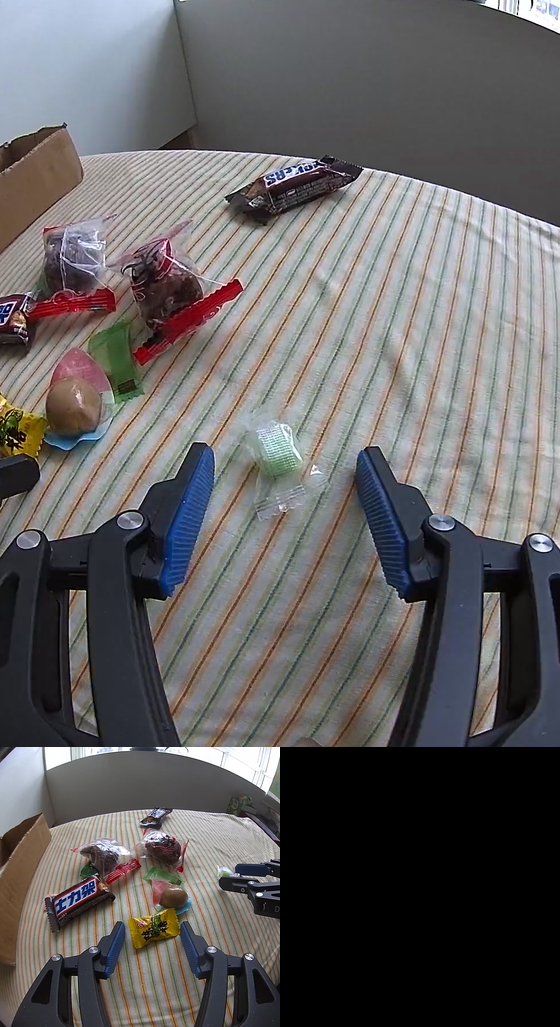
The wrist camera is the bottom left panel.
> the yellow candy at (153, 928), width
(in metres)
Around 0.024 metres
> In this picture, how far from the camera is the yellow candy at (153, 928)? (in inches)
Around 4.6 inches
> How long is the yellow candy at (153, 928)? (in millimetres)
Around 47 millimetres
